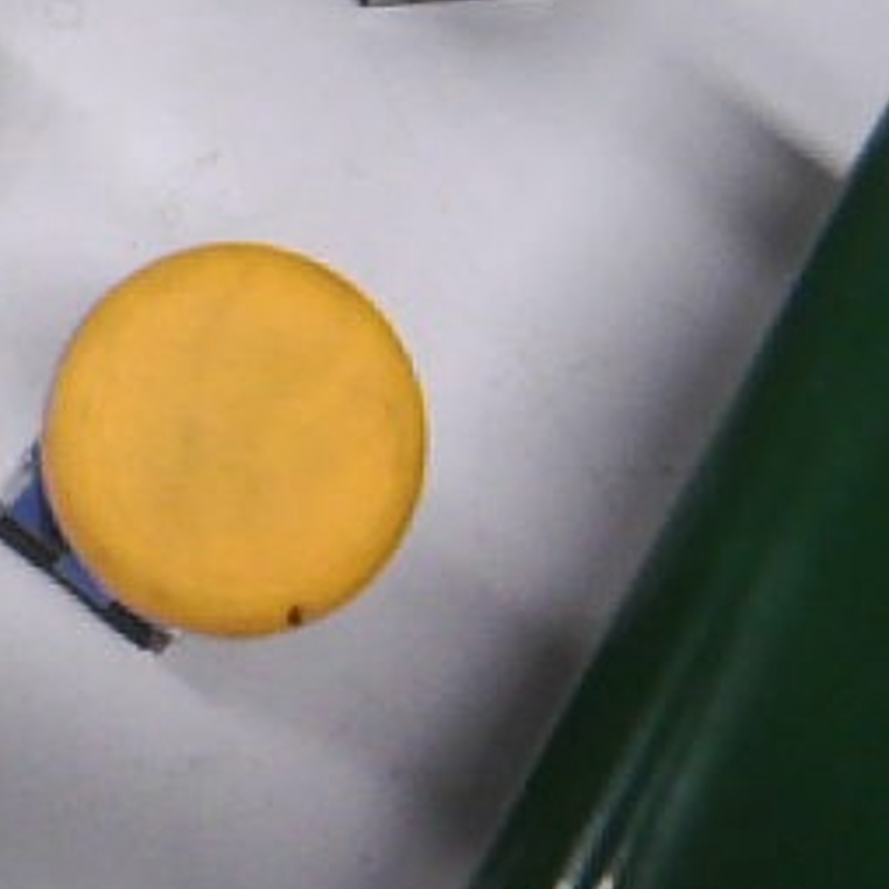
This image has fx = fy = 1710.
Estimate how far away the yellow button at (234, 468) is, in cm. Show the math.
Real size ≈ 3.8 cm
Endpoints: (234, 246), (234, 635)
Size in pixels = 635 - 246 = 389 px
Distance from the camera = focal length * real size / size in pixels = 1710 * 3.8 / 389 = 16.7 cm
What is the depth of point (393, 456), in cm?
17.1
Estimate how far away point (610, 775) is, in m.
0.18
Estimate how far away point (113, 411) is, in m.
0.17
